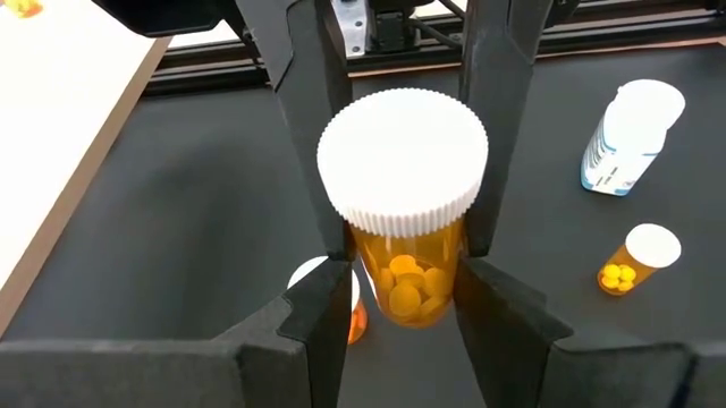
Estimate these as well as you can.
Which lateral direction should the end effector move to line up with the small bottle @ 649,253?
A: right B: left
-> A
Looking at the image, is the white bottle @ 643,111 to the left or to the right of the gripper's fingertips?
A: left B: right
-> B
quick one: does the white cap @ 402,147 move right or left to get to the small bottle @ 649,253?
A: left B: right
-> B
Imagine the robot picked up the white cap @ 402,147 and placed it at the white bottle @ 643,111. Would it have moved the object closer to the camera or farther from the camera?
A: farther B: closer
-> A
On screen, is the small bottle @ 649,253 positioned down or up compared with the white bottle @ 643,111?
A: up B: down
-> B
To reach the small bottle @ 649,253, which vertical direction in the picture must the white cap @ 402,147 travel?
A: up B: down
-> B
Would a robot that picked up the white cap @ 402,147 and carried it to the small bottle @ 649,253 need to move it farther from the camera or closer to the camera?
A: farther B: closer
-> A
